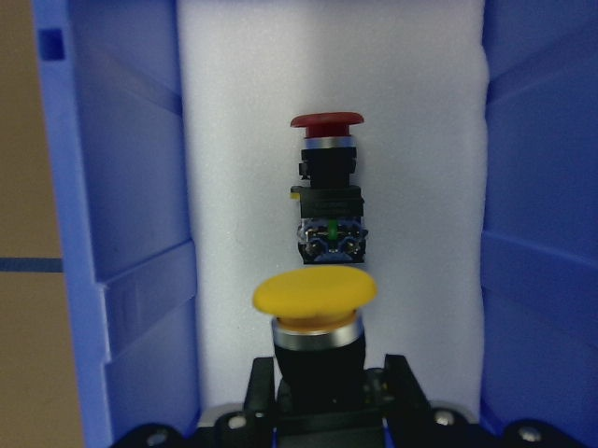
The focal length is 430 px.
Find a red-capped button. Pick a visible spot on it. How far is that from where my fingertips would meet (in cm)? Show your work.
Where the fingertips would meet: pixel (335, 381), depth ≈ 16.0 cm
Red-capped button: pixel (331, 123), depth ≈ 21.4 cm
Forward = object depth - fingertip depth = 21.4 - 16.0 = 5.4 cm
Right of the fingertips ≈ 0.2 cm
Down from the fingertips ≈ -10.8 cm
Total distance = √(forward² + right² + down²) = √(5.4² + 0.2² + (-10.8)²) = 12.1 cm
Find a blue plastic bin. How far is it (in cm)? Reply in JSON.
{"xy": [108, 56], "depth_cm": 16.8}
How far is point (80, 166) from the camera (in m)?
0.147
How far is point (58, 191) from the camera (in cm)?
14.7
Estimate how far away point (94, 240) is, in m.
0.153
